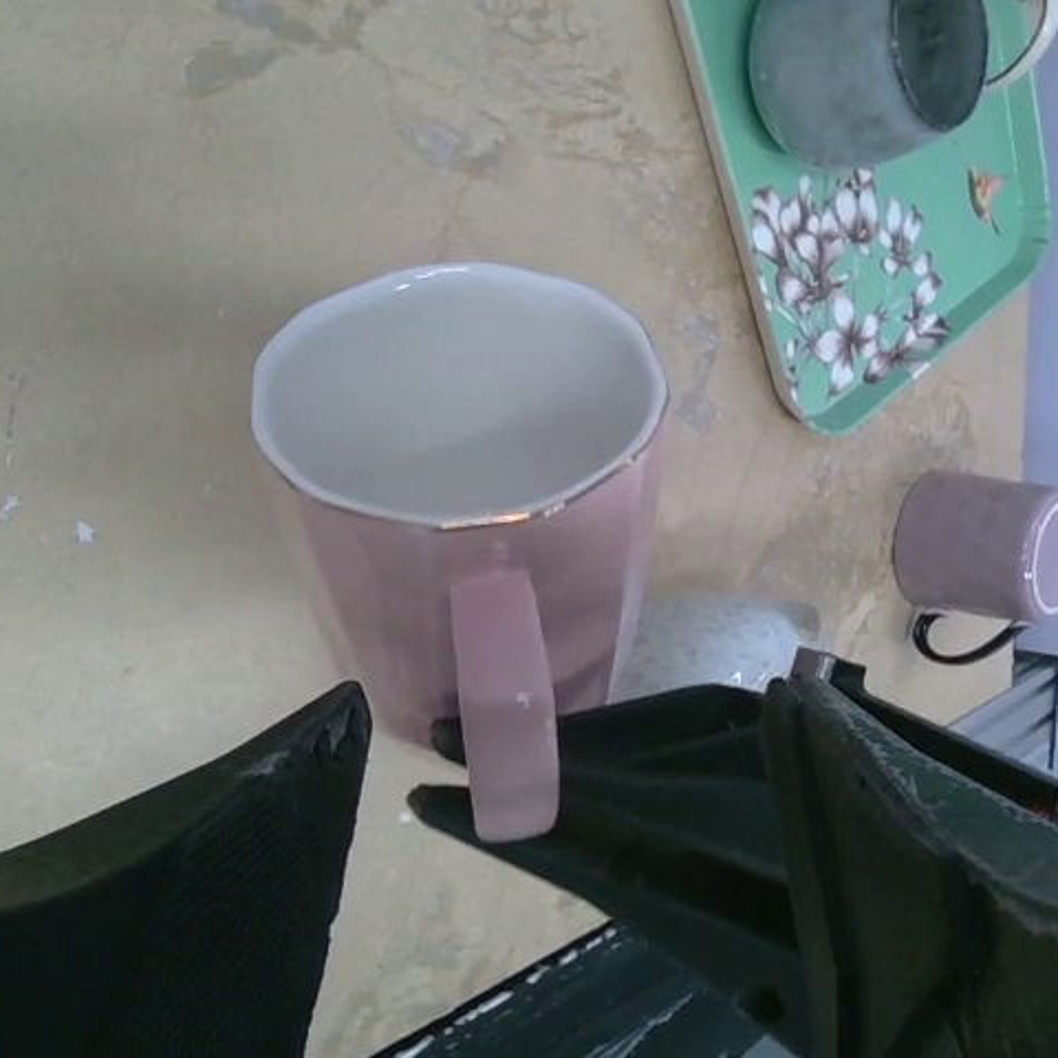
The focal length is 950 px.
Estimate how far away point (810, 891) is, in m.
0.140
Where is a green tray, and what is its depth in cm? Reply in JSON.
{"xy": [975, 186], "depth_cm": 60.1}
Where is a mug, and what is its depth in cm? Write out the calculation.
Position in the image: (461, 384)
Edges: (405, 272), (574, 710)
Size in the image = √((574 - 405)² + (710 - 272)²) = 469 px
Physical size ≈ 10.1 cm
Depth = focal length · physical size / size in the image = 950 · 10.1 / 469 = 20.5 cm
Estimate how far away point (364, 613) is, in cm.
18.3
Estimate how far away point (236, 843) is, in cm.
9.9
